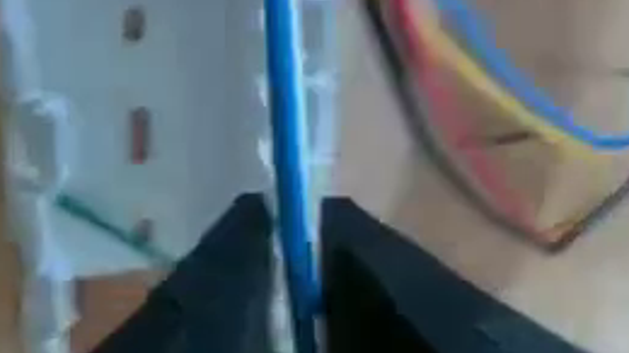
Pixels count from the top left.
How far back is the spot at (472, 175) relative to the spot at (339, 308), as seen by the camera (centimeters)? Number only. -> 10.7
